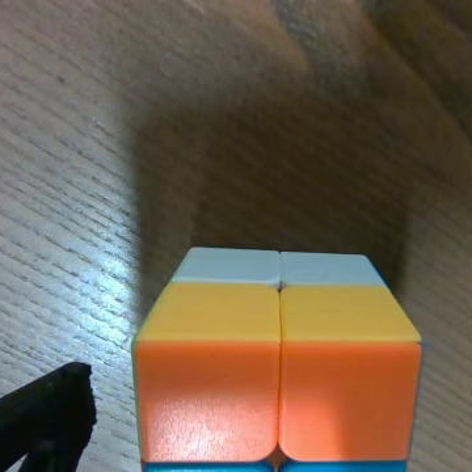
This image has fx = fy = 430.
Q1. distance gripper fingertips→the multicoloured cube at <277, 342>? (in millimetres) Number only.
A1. 28

